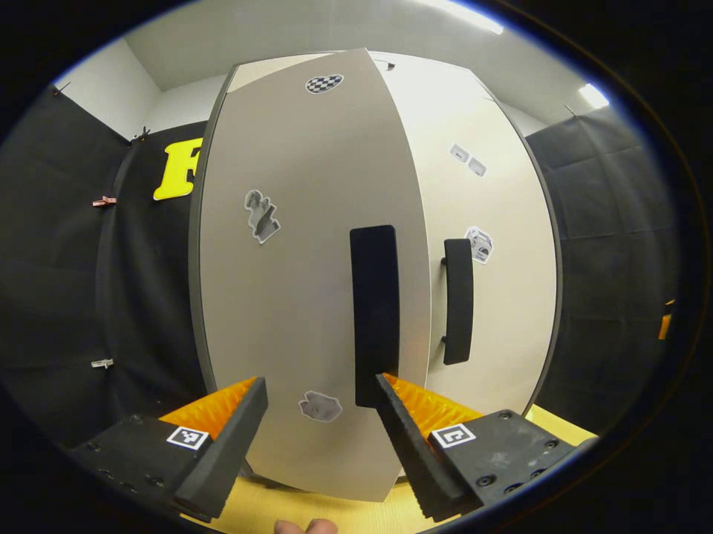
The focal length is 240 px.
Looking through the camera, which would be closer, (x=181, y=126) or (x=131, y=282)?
(x=131, y=282)

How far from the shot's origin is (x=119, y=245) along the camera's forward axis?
0.550 meters

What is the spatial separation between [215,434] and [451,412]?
11.6 centimetres

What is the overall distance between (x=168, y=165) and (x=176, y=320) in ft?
2.286

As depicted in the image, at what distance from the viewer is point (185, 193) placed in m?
0.664

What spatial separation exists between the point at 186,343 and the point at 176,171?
749 millimetres

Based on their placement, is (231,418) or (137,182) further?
(137,182)

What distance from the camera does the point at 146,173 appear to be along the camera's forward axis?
0.602 metres

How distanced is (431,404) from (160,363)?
94.4cm

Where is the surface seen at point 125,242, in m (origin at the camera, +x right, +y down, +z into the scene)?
(-0.845, -0.110, 0.561)

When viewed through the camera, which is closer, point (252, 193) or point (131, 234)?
point (252, 193)

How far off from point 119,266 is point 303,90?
2.982 feet

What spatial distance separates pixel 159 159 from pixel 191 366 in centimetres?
95.2

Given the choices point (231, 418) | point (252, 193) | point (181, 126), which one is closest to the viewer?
point (231, 418)

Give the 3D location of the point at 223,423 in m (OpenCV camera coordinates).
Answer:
(-0.059, 0.086, 0.077)

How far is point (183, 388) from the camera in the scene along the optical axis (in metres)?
0.603

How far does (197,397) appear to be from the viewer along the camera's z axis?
0.620 meters

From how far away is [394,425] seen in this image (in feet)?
0.320

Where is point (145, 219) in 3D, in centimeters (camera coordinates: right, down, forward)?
(-76.5, -21.2, 60.4)

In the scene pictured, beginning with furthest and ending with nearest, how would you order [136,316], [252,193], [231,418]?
1. [136,316]
2. [252,193]
3. [231,418]

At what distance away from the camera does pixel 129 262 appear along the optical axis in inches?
22.36

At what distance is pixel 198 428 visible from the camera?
0.213 ft

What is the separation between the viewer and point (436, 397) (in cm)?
11.5
